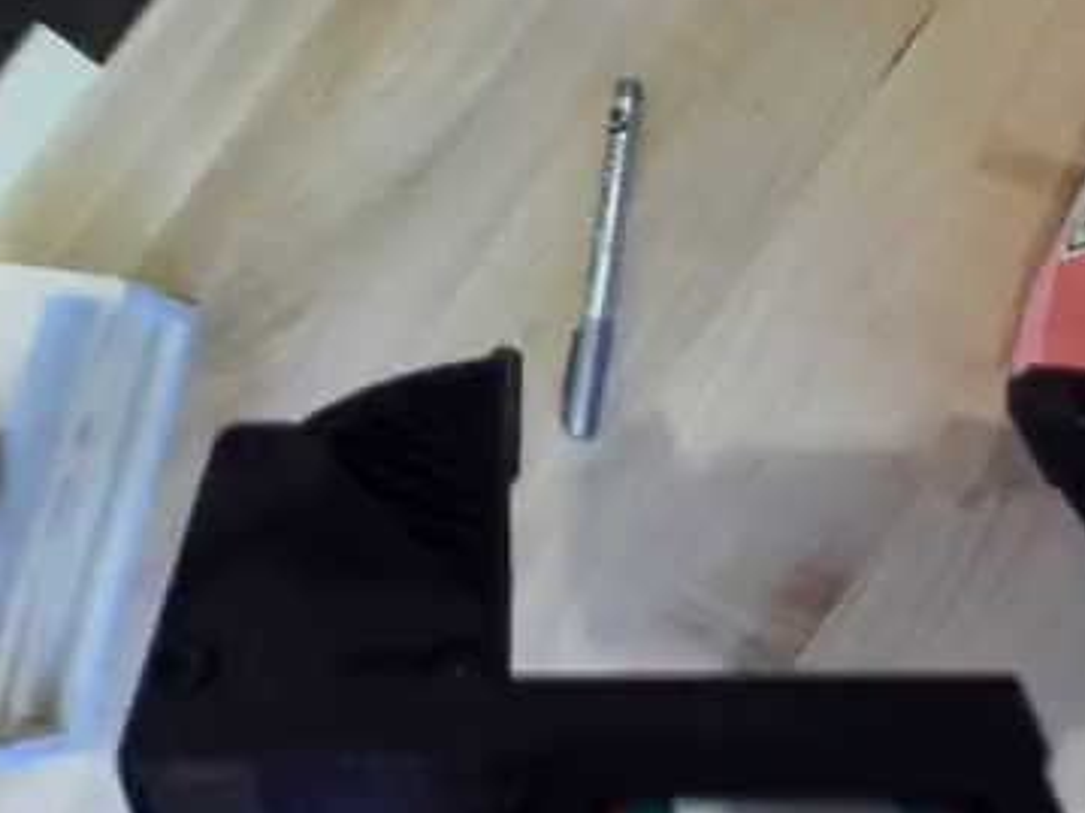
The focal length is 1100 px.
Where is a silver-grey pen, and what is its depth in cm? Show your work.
Pixel: (584, 379)
Endpoints: (577, 439), (628, 80)
Apparent size = sqrt((628 - 577)**2 + (439 - 80)**2) = 363 px
Real size ~ 14.2 cm
Depth = focal length * real size / apparent size = 1100 * 14.2 / 363 = 43.0 cm
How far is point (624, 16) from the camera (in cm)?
45.4
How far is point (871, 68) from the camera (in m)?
0.42
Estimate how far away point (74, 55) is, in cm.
91.6
